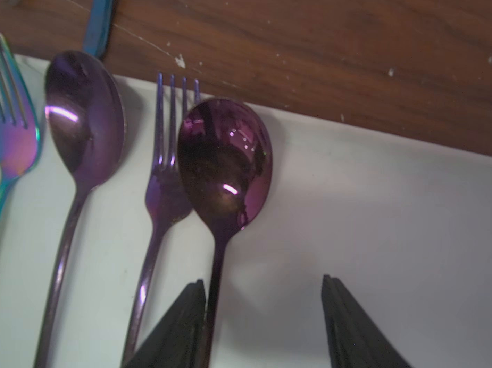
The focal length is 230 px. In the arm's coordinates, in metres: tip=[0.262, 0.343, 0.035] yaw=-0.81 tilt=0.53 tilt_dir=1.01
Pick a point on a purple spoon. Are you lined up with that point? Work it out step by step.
Purple spoon: at (83, 121)
Spot straight below the gripper: (257, 283)
Gap right in the picture ≈ -0.074 m
Gap up in the picture ≈ 0.066 m
Picture right, in the arm's axes = (cos(yaw), sin(yaw)) = (cos(-0.81), sin(-0.81)) = (0.689, -0.724)
Picture up, in the arm's axes = (-sin(yaw), cos(yaw)) = (0.724, 0.689)
Move = gap right × picture right + gap up × picture up = -0.074 × (0.689, -0.724) + 0.066 × (0.724, 0.689) = (-0.003, 0.099) m
Target = tip + move = (0.262, 0.343) + (-0.003, 0.099) = (0.259, 0.442) m
Distance to move = √((-0.003)² + 0.099²) = 0.099 m
Lined up (within 0.02 m)? 0.099 ≥ 0.02, so no
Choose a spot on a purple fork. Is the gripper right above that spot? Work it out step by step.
Purple fork: at (164, 183)
Spot straight below the gripper: (257, 283)
Gap right in the picture ≈ -0.041 m
Gap up in the picture ≈ 0.041 m
Picture right, in the arm's axes = (cos(yaw), sin(yaw)) = (cos(-0.81), sin(-0.81)) = (0.689, -0.724)
Picture up, in the arm's axes = (-sin(yaw), cos(yaw)) = (0.724, 0.689)
Move = gap right × picture right + gap up × picture up = -0.041 × (0.689, -0.724) + 0.041 × (0.724, 0.689) = (0.001, 0.058) m
Target = tip + move = (0.262, 0.343) + (0.001, 0.058) = (0.263, 0.401) m
Distance to move = √(0.001² + 0.058²) = 0.058 m
Lined up (within 0.02 m)? 0.058 ≥ 0.02, so no
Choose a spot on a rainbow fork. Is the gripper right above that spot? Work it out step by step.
Rainbow fork: at (15, 139)
Spot straight below the gripper: (257, 283)
Gap right in the picture ≈ -0.120 m
Gap up in the picture ≈ 0.060 m
Picture right, in the arm's axes = (cos(yaw), sin(yaw)) = (cos(-0.81), sin(-0.81)) = (0.689, -0.724)
Picture up, in the arm's axes = (-sin(yaw), cos(yaw)) = (0.724, 0.689)
Move = gap right × picture right + gap up × picture up = -0.120 × (0.689, -0.724) + 0.060 × (0.724, 0.689) = (-0.039, 0.128) m
Target = tip + move = (0.262, 0.343) + (-0.039, 0.128) = (0.223, 0.471) m
Distance to move = √((-0.039)² + 0.128²) = 0.134 m
Lined up (within 0.02 m)? 0.134 ≥ 0.02, so no
